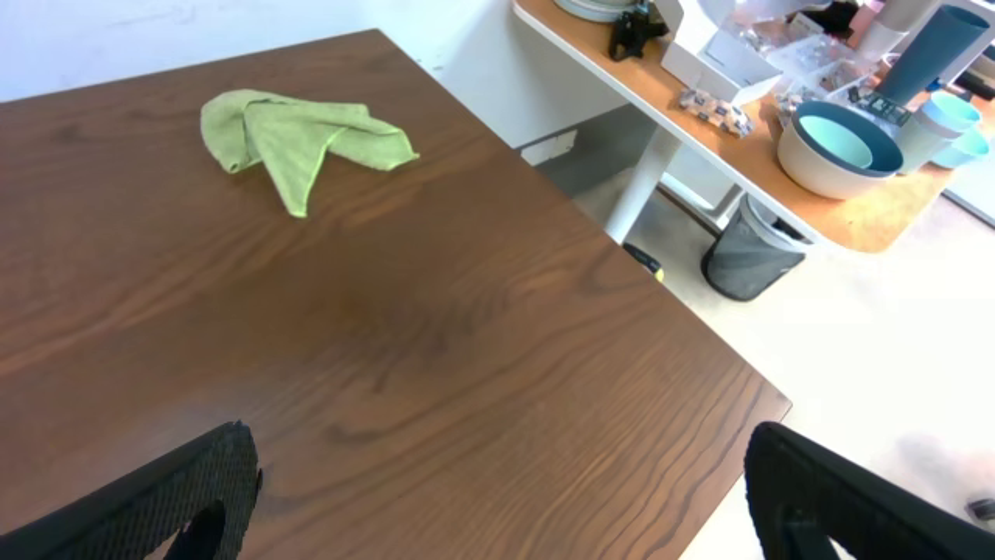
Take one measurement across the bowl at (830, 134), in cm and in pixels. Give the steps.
True size ≈ 12.6 cm
Edge pixels: (803, 117), (872, 162)
Apparent size = √((872 − 803)² + (162 − 117)²) = 82 px
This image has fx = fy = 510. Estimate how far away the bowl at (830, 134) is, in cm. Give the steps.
Depth = focal length × true size ÷ apparent size = 510 × 12.6 ÷ 82 = 78.4 cm
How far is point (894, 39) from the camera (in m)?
1.079
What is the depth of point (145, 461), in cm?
38.0
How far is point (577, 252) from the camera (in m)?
0.611
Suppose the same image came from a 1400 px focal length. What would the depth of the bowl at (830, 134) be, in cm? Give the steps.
Depth = focal length × true size ÷ apparent size = 1400 × 12.6 ÷ 82 = 215.1 cm
